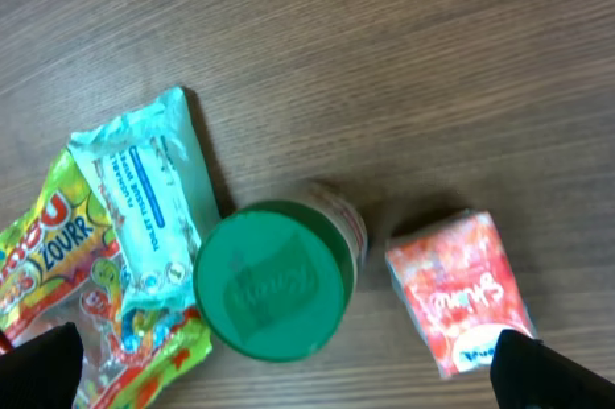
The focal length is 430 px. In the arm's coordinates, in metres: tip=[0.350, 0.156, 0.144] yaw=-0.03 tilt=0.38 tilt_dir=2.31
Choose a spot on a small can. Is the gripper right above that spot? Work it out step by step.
Small can: pixel (280, 259)
Where the gripper would land: (341, 247)
Error right in the image ≈ -0.023 m
Error up in the image ≈ -0.004 m
Image right, in the arm's axes = (cos(yaw), sin(yaw)) = (cos(-0.03), sin(-0.03)) = (1.000, -0.030)
Image up, in the arm's axes = (-sin(yaw), cos(yaw)) = (0.030, 1.000)
Move = error right × image right + error up × image up = -0.023 × (1.000, -0.030) + (-0.004) × (0.030, 1.000) = (-0.023, -0.003) m
Target = tip + move = (0.350, 0.156) + (-0.023, -0.003) = (0.327, 0.153) m
Distance to move = √((-0.023)² + (-0.003)²) = 0.023 m
Lined up (within 0.02 m)? 0.023 ≥ 0.02, so no
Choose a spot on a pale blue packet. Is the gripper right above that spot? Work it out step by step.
Pale blue packet: pixel (136, 155)
Where the gripper would land: (341, 247)
Error right in the image ≈ -0.123 m
Error up in the image ≈ 0.031 m
Image right, in the arm's axes = (cos(yaw), sin(yaw)) = (cos(-0.03), sin(-0.03)) = (1.000, -0.030)
Image up, in the arm's axes = (-sin(yaw), cos(yaw)) = (0.030, 1.000)
Move = error right × image right + error up × image up = -0.123 × (1.000, -0.030) + 0.031 × (0.030, 1.000) = (-0.122, 0.035) m
Target = tip + move = (0.350, 0.156) + (-0.122, 0.035) = (0.228, 0.191) m
Distance to move = √((-0.122)² + 0.035²) = 0.127 m
Lined up (within 0.02 m)? 0.127 ≥ 0.02, so no
